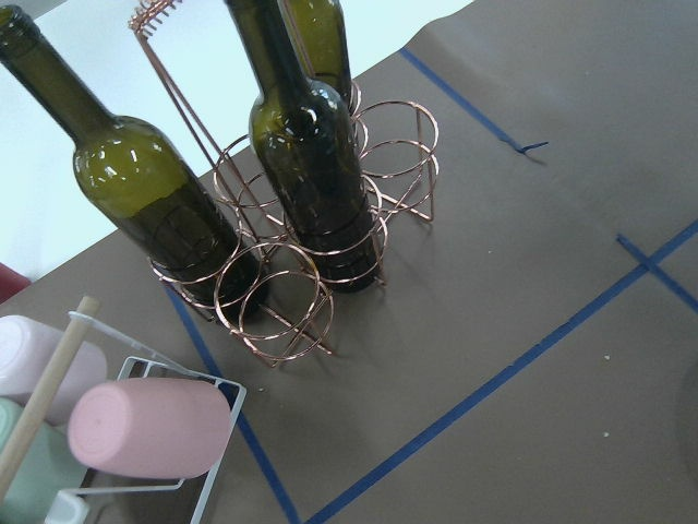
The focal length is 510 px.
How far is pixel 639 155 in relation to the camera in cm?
55.6

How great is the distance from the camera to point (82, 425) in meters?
0.328

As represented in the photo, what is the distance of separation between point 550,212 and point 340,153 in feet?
0.961

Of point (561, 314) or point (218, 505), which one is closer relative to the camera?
point (218, 505)

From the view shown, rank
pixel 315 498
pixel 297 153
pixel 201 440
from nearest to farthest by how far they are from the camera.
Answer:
pixel 297 153, pixel 201 440, pixel 315 498

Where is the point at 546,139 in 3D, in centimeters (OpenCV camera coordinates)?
(22.7, -14.3, 58.1)

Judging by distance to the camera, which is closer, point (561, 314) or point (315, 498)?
point (315, 498)

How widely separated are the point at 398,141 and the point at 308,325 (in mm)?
249

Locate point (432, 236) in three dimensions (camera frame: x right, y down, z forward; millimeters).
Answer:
(90, -30, 543)

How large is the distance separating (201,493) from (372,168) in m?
0.383

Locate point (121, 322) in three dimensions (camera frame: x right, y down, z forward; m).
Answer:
(-0.244, 0.063, 0.544)

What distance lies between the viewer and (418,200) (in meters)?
0.566

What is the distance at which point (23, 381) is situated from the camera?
0.372m

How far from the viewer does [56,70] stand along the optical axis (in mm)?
281

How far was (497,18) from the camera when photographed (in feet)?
2.223

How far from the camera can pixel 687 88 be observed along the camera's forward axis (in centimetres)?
58.7

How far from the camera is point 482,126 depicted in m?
0.601

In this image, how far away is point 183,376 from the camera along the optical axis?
508 millimetres

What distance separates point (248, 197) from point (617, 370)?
424 mm

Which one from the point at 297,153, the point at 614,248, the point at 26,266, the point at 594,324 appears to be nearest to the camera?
the point at 297,153

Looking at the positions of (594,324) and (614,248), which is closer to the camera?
(594,324)

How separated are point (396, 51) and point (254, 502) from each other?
22.07 inches

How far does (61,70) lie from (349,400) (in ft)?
1.133
